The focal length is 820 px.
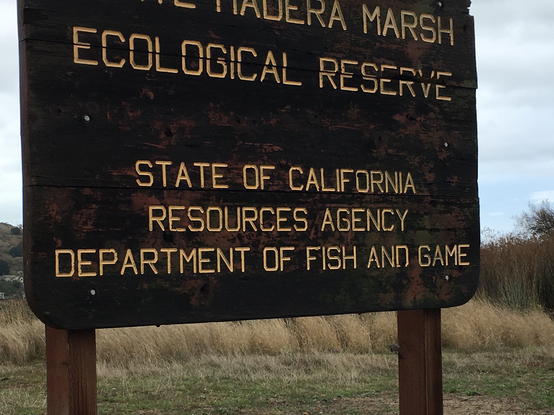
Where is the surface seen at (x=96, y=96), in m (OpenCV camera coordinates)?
(-0.56, -0.34, 2.56)

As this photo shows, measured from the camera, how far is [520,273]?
69.1ft

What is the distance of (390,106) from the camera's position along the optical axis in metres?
3.33

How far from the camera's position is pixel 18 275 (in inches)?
2659

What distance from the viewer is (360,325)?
17272 millimetres

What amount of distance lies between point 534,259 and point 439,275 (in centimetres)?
1925

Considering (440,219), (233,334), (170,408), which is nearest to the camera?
(440,219)

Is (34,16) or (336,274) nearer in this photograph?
(34,16)

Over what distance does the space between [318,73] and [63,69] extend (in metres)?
1.02

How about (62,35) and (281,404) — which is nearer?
(62,35)

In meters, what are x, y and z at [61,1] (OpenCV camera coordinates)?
(-0.66, -0.63, 2.54)

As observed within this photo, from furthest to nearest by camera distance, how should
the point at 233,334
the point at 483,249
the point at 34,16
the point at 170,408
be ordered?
the point at 483,249 → the point at 233,334 → the point at 170,408 → the point at 34,16

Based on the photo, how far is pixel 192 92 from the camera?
9.14 feet

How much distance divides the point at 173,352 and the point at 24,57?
556 inches

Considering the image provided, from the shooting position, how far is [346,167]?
3.16 m

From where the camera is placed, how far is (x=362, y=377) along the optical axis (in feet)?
41.1

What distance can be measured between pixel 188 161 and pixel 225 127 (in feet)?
0.65

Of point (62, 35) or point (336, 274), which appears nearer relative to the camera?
point (62, 35)

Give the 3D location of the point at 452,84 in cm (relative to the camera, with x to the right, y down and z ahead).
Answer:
(76, -53, 356)

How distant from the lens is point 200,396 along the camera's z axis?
10955 millimetres

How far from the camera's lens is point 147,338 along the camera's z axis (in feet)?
53.6

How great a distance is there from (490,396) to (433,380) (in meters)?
7.74

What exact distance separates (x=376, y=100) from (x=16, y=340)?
51.2ft
